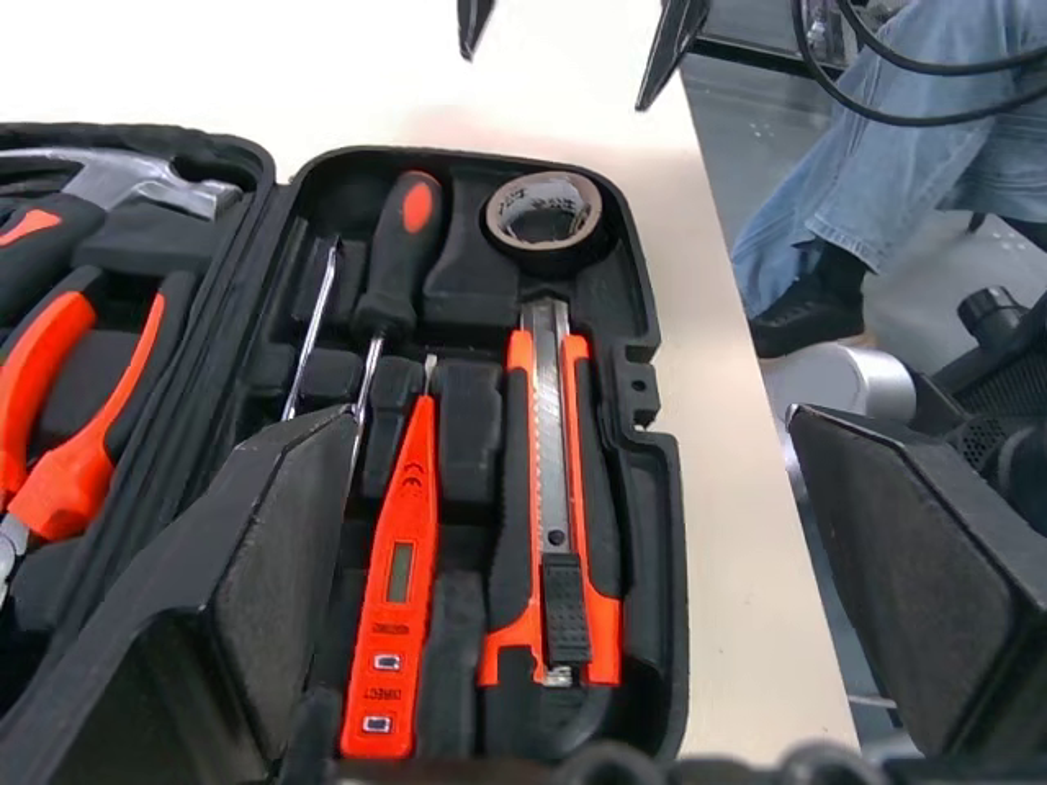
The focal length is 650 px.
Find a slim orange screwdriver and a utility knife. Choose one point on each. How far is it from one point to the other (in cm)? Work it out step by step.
Slim orange screwdriver: at (393, 604), depth ≈ 17.0 cm
Utility knife: at (555, 507), depth ≈ 19.2 cm
Offset across the image ≈ 4.9 cm
Depth offset = 19.2 - 17.0 = 2.2 cm
Straight-line distance = √(offset across the image² + depth offset²) = √(4.9² + 2.2²) = 5.4 cm
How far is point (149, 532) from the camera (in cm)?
16.9
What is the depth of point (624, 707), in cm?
16.5
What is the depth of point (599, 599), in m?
0.176
